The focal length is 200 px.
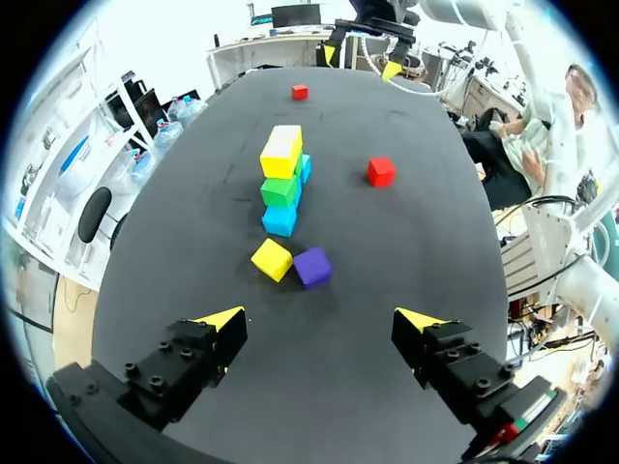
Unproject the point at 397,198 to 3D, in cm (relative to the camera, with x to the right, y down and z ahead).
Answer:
(11.2, -5.4, 27.3)

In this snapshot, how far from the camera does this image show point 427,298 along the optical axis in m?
0.208

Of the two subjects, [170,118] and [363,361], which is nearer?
[363,361]

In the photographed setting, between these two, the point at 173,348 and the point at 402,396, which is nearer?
the point at 173,348

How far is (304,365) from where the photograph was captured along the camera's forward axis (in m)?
0.179

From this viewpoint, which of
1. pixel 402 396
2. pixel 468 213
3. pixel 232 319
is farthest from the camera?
pixel 468 213

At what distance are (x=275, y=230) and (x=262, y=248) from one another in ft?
0.120

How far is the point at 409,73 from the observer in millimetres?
1406

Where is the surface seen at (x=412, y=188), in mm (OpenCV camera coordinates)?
(143, -72, 282)

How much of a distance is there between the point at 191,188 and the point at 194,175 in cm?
3.2

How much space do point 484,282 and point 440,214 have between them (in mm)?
123

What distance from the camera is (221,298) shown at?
0.689 ft

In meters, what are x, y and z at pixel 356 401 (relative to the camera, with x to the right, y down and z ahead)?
(0.039, 0.172, 0.158)

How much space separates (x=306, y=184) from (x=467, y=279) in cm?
26.4

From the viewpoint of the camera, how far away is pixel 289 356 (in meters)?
0.183

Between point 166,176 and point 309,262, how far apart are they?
0.339m

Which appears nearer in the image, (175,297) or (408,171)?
(175,297)

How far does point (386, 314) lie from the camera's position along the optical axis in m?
0.202

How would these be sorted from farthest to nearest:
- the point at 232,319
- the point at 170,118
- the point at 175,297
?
the point at 170,118 > the point at 175,297 > the point at 232,319

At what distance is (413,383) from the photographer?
16.3 cm

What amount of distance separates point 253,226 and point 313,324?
0.141 m

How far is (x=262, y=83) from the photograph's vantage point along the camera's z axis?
48.6 cm

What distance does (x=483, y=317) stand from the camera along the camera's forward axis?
19.0 centimetres
